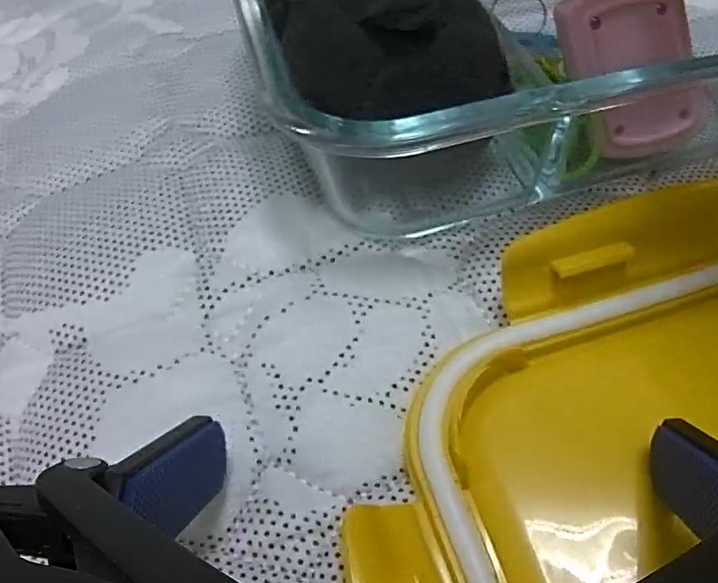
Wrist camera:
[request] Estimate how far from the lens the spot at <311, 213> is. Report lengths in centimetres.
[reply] 21.1 cm
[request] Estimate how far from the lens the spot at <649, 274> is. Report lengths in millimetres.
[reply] 179 mm
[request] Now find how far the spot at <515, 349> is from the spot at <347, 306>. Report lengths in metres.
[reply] 0.049 m
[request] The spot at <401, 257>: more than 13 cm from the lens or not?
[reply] yes
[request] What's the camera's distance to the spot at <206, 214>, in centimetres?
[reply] 21.3 cm
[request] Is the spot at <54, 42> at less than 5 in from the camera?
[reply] no
